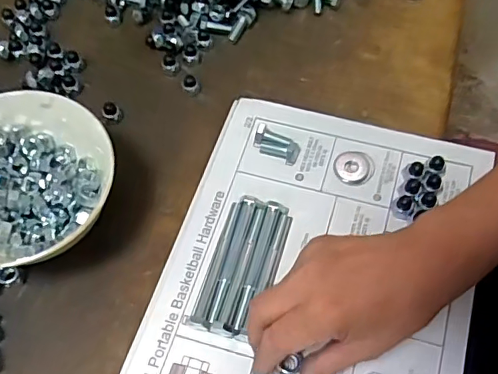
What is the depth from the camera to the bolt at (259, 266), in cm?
38.0
